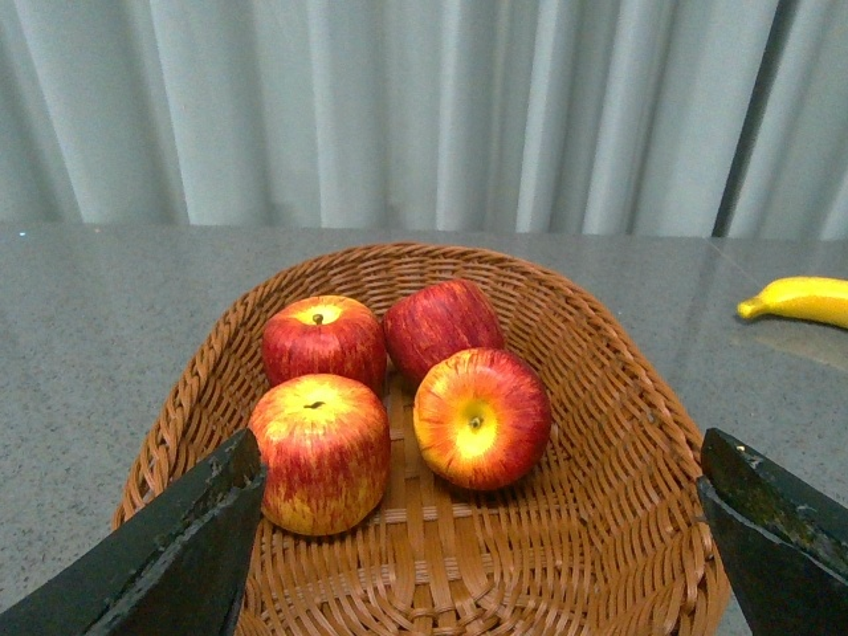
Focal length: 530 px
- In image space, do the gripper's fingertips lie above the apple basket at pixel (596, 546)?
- Yes.
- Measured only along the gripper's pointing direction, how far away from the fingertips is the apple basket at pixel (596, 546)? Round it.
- 0.08 m.
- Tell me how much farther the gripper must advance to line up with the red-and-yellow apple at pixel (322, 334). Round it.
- 0.17 m.
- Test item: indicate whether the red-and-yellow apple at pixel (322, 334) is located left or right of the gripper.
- Left.
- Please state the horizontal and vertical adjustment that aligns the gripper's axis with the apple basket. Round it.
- Right by 0.07 m, down by 0.14 m.
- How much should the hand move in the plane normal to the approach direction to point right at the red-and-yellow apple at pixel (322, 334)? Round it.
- Left by 0.06 m, down by 0.08 m.
